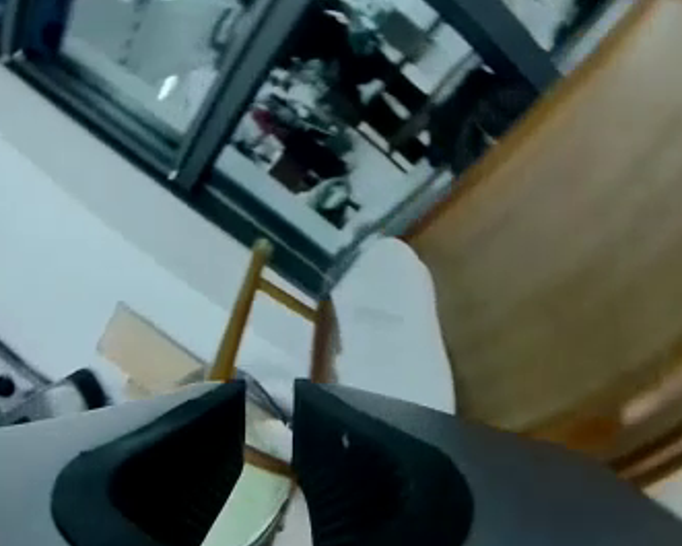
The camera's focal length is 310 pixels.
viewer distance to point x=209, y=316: 85 cm
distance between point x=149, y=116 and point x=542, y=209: 109 cm
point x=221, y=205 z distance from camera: 97 cm
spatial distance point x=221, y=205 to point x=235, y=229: 10 cm
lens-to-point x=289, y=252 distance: 110 cm
